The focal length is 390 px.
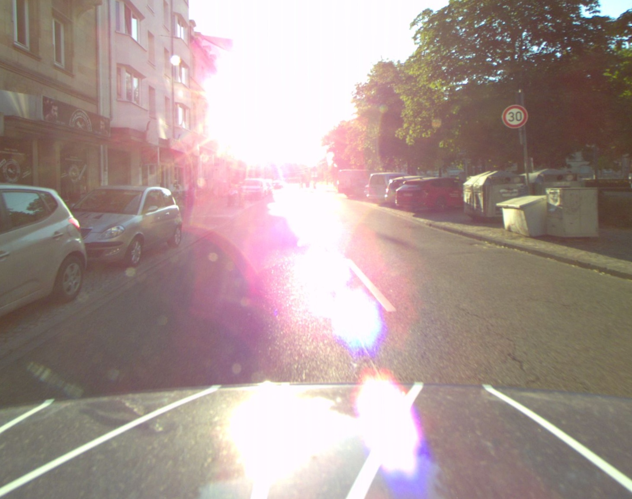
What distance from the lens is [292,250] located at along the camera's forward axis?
9489mm

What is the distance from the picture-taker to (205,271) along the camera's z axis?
24.8ft

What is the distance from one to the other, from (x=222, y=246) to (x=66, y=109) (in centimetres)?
572

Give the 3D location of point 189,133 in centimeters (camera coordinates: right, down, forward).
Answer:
(-815, -738, 2387)

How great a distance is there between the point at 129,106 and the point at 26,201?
489 inches

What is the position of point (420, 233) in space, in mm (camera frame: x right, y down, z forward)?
(2996, -505, 11874)

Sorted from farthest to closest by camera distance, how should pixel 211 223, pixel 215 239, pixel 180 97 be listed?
1. pixel 180 97
2. pixel 211 223
3. pixel 215 239

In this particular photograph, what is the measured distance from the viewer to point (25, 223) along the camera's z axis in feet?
15.2

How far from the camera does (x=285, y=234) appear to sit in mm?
12143

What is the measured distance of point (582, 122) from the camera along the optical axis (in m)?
13.5

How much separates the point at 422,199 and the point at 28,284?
1466 centimetres

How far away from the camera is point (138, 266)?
754 cm

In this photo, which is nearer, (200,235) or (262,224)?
(200,235)

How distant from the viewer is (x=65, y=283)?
504 cm

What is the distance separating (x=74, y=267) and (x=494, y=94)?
13.6 m

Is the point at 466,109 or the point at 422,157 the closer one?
the point at 466,109

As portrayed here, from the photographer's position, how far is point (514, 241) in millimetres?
10019

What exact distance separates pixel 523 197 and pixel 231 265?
899 centimetres

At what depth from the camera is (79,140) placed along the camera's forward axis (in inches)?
425

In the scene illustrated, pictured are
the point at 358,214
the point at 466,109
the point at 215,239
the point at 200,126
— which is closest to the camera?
the point at 215,239

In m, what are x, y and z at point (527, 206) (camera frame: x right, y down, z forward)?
(4.91, -1.06, 9.62)

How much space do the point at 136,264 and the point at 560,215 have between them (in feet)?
28.0
